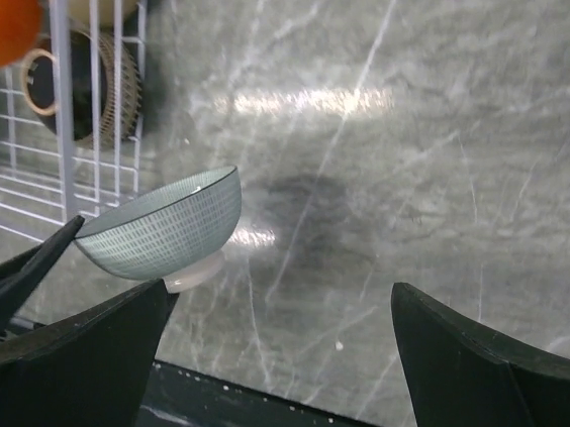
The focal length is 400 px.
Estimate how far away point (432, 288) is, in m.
0.321
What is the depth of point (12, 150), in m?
0.506
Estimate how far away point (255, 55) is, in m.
0.341
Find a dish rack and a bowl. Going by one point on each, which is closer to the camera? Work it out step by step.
Dish rack: pixel (27, 179), depth ≈ 50.5 cm
Bowl: pixel (169, 234), depth ≈ 20.6 cm
Depths: 20.6 < 50.5
Closer: bowl
